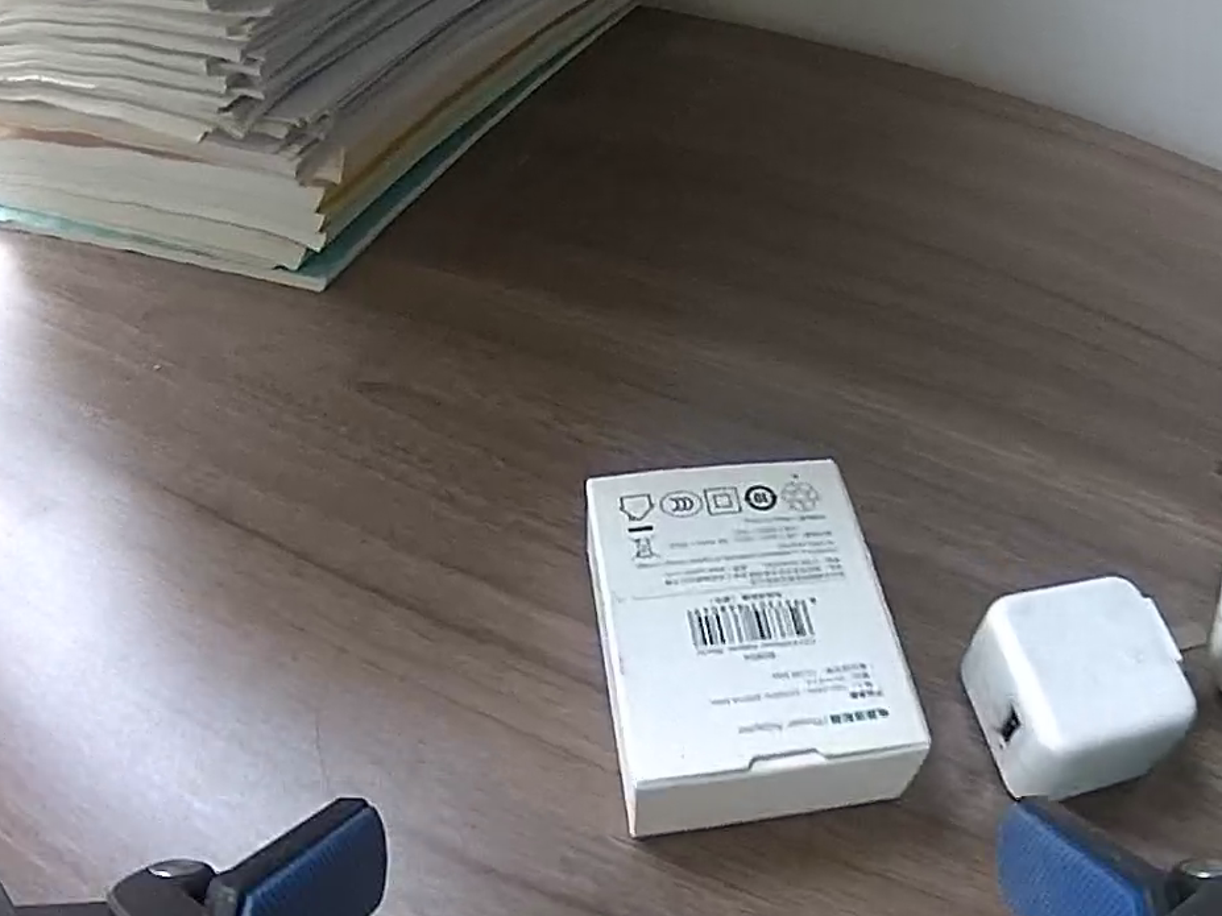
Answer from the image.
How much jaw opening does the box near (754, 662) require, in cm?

Maybe 5.9 cm.

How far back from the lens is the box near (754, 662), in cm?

About 19.3 cm.

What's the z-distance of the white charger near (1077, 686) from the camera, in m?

The white charger near (1077, 686) sits about 0.192 m away.

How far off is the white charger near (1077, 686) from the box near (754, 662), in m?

0.067 m

